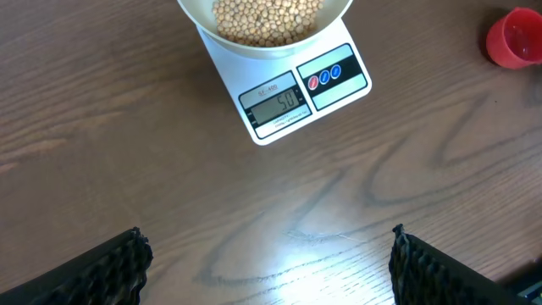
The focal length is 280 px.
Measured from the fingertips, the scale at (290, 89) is 0.240 metres away.
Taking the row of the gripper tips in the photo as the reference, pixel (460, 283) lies below it.
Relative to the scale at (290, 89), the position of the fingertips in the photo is lower.
